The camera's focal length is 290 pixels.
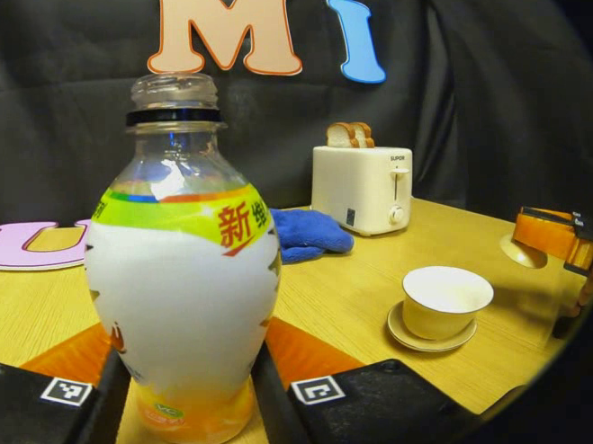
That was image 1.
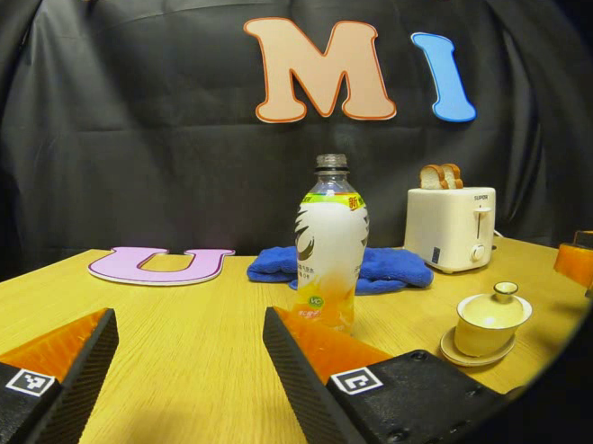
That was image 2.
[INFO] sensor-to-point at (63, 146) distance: 60.1 cm
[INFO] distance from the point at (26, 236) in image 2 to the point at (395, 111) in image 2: 117.2 cm
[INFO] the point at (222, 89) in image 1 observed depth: 58.6 cm
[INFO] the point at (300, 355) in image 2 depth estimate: 10.5 cm
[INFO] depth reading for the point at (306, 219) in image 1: 53.9 cm
